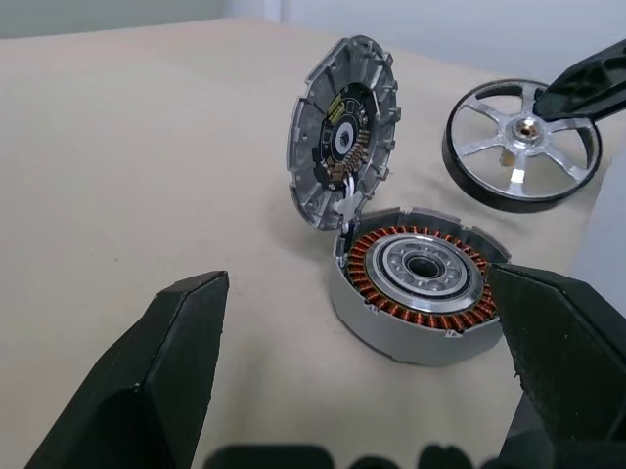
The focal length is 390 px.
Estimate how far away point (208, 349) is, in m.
0.087
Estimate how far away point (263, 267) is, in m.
0.208
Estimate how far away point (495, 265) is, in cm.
10.3
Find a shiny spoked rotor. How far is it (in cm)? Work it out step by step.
Pixel: (518, 166)
Opposite edges: (459, 103), (573, 191)
Apparent size = √((573 − 459)² + (191 − 103)²) = 144 px
Real size ≈ 8.1 cm
Distance from the camera = focal length × real size ÷ apparent size = 390 × 8.1 ÷ 144 = 21.9 cm
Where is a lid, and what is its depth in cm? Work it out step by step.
Pixel: (344, 119)
Opposite edges: (324, 228), (361, 37)
Apparent size = √((361 − 324)² + (228 − 37)²) = 195 px
Real size ≈ 8.6 cm
Distance from the camera = focal length × real size ÷ apparent size = 390 × 8.6 ÷ 195 = 17.2 cm
